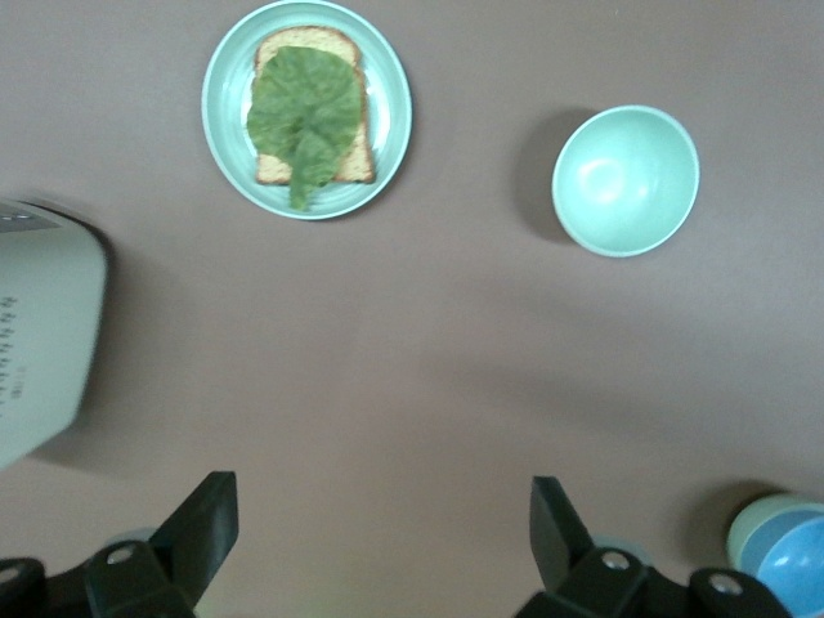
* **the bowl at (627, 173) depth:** 19.6 in
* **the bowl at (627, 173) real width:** 5.4 in
